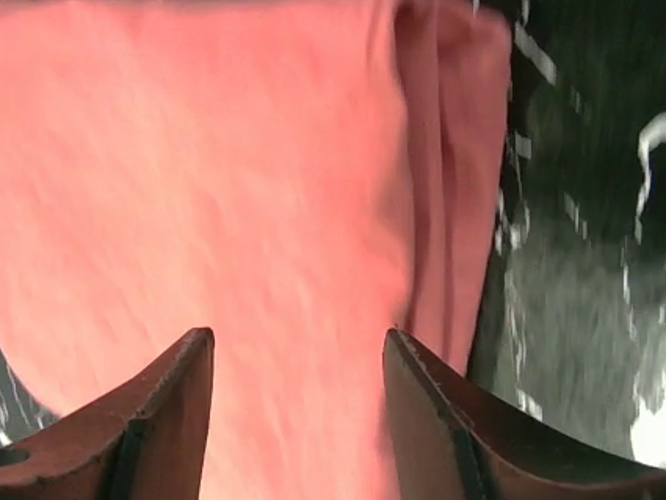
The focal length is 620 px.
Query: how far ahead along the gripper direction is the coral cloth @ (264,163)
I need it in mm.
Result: 65 mm
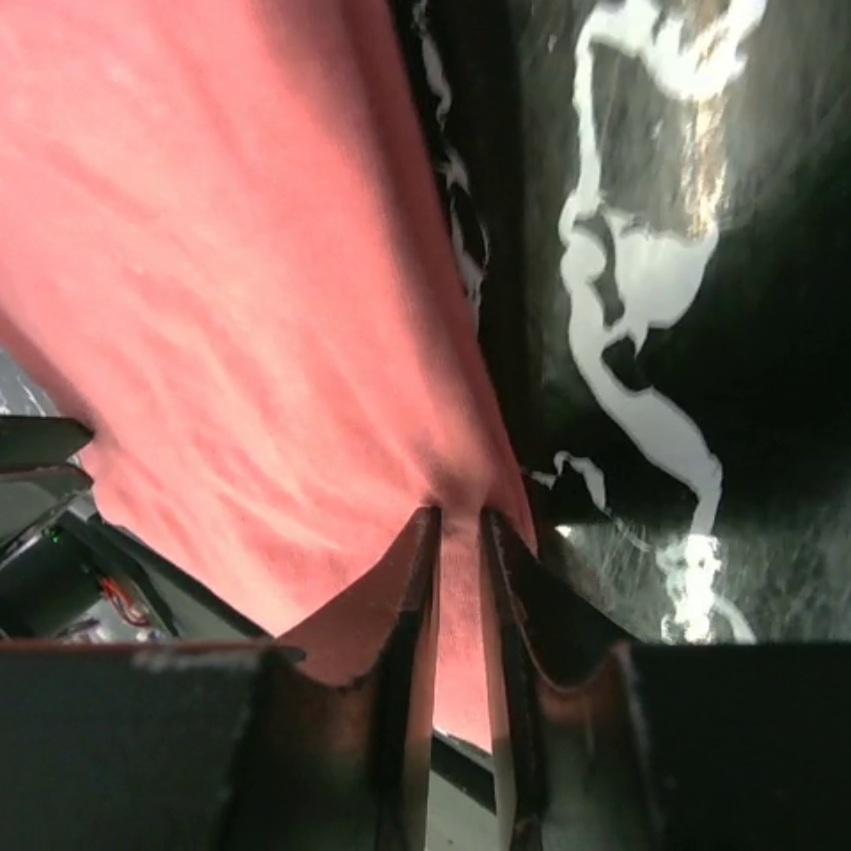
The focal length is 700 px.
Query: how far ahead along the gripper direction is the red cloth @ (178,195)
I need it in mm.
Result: 42 mm
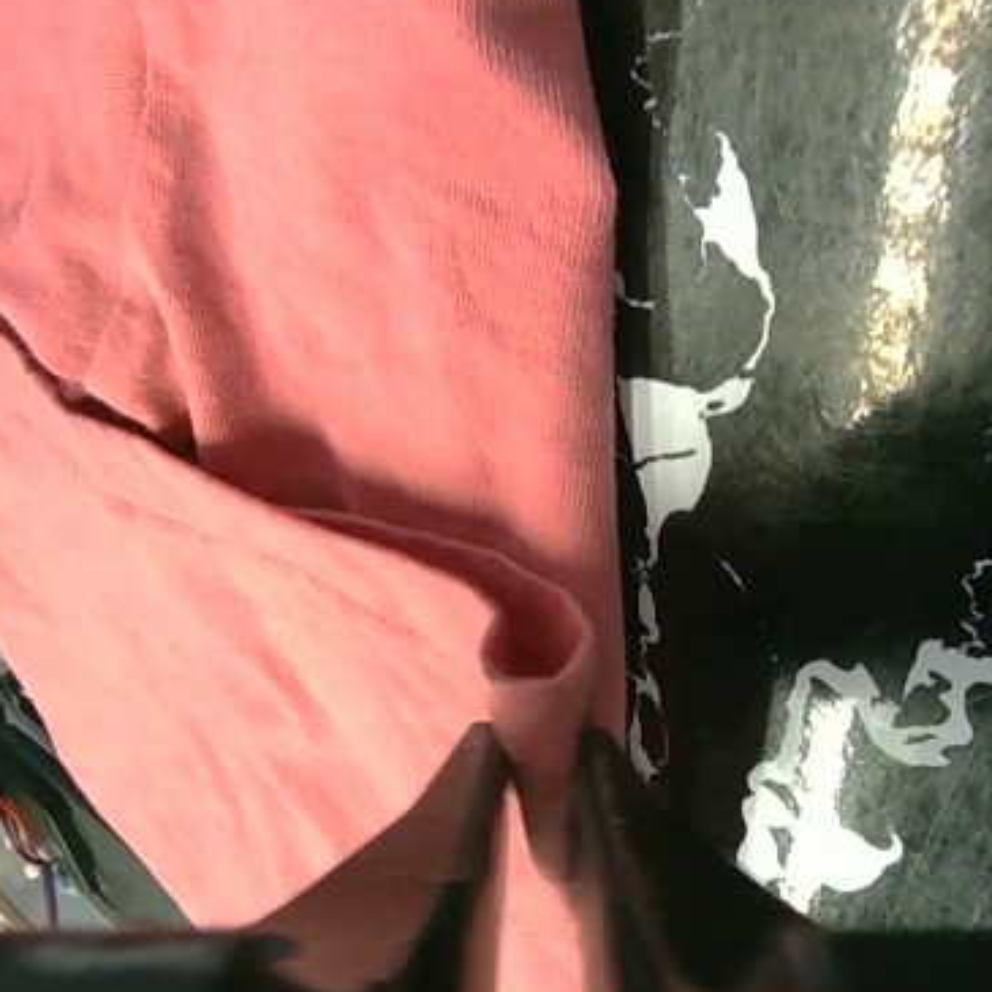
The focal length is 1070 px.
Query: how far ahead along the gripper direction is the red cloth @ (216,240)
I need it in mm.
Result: 55 mm
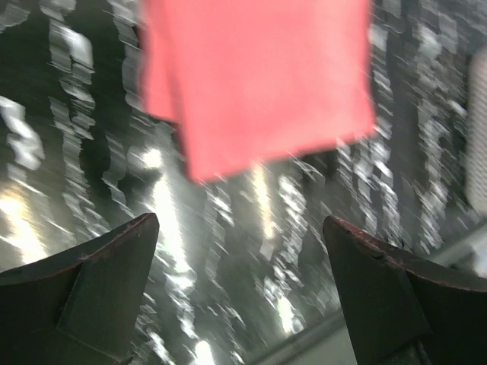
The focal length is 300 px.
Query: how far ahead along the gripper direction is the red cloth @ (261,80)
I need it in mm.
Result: 184 mm
